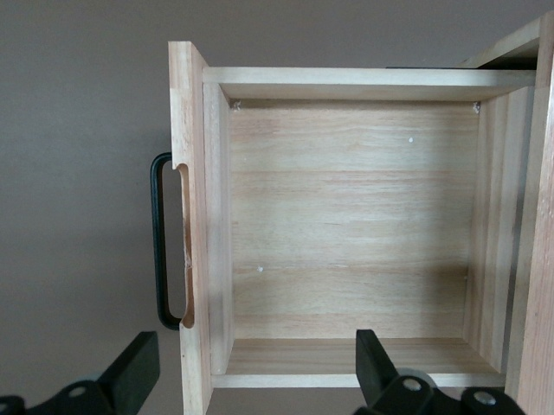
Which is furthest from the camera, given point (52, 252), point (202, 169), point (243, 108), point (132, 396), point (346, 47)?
point (52, 252)

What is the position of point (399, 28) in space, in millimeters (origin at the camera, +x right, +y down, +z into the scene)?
(192, -294, 534)

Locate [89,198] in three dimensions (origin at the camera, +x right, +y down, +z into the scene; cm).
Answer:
(-32.3, -2.4, 56.7)

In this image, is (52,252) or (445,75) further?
(52,252)

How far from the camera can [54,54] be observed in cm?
53.7

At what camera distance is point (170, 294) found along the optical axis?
590 mm

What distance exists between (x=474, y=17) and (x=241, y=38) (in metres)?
0.374

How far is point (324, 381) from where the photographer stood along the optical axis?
314 mm

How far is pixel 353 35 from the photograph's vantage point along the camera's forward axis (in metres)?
0.535

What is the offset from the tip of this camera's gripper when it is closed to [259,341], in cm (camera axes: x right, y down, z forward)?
(-1.1, 9.2, 21.2)

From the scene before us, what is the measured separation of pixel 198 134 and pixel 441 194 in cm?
25.7

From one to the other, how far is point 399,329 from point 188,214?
270mm

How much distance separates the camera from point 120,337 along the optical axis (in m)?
0.600

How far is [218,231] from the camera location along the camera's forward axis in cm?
29.6

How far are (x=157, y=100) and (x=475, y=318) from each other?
539mm

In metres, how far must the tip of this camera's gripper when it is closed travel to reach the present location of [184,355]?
0.142

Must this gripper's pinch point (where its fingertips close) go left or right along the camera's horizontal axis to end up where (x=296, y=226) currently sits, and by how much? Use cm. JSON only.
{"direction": "right", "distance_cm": 3.0}

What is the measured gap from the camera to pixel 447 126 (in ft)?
1.136

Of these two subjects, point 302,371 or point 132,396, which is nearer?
point 132,396

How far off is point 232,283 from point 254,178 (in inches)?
4.53

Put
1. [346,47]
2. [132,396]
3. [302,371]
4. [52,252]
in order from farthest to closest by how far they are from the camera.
[52,252]
[346,47]
[302,371]
[132,396]

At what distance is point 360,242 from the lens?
0.364 m

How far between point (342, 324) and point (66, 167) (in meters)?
0.508

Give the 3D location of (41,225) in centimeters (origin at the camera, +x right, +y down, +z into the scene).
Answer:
(-40.9, 2.2, 57.2)

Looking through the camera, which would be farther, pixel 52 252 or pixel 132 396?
pixel 52 252

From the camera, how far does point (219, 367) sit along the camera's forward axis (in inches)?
12.25

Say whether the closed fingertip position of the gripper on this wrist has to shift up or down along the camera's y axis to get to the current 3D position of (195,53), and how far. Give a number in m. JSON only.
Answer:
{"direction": "up", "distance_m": 0.172}
